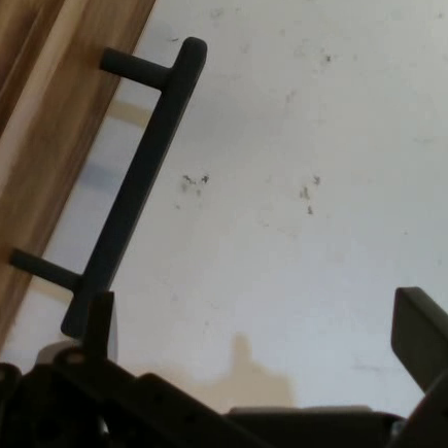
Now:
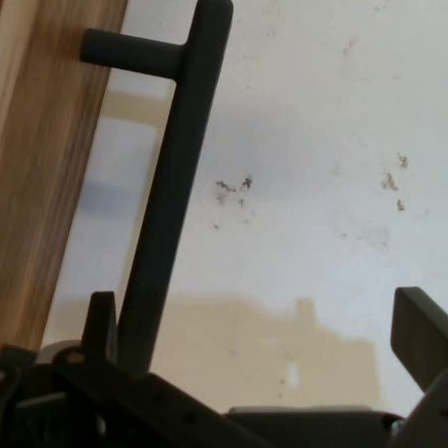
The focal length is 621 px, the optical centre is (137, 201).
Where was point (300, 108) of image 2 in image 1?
[250, 132]
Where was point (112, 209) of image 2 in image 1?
[104, 184]
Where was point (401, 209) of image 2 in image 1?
[310, 213]
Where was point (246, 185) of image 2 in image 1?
[204, 181]
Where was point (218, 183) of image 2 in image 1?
[184, 177]
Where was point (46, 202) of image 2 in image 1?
[59, 160]
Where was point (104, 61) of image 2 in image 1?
[116, 71]
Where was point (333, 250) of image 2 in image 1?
[257, 235]
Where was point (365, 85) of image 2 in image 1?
[298, 123]
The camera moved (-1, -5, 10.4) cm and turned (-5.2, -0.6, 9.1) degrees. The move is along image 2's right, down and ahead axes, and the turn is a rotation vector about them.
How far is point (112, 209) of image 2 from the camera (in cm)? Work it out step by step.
Same point in image 1: (104, 184)
Lens distortion: small
With the camera's turn undone = (104, 184) rotated by (5.2, 0.6, -9.1) degrees = (104, 133)
Parallax in y = 133 − 209 = -76 px
Pixels from centre = 133 − 201 = -68 px
Depth = (focal length × move down − pixels from centre × move ahead) ÷ parallax = (621 × (-5) − (-68) × 10.4) ÷ (-76) = (-3105 − (-707.2)) ÷ (-76) = -2397.8 ÷ (-76) = 31.6 cm
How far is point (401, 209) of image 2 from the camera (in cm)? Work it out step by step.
Same point in image 1: (310, 213)
Lens distortion: small
With the camera's turn undone = (310, 213) rotated by (5.2, 0.6, -9.1) degrees = (313, 128)
Parallax in x = 313 − 401 = -88 px
Pixels from centre = 313 − 137 = 176 px
Depth = (focal length × move right − pixels from centre × move ahead) ÷ parallax = (621 × (-1) − 176 × 10.4) ÷ (-88) = (-621 − 1830.4) ÷ (-88) = -2451.4 ÷ (-88) = 27.9 cm
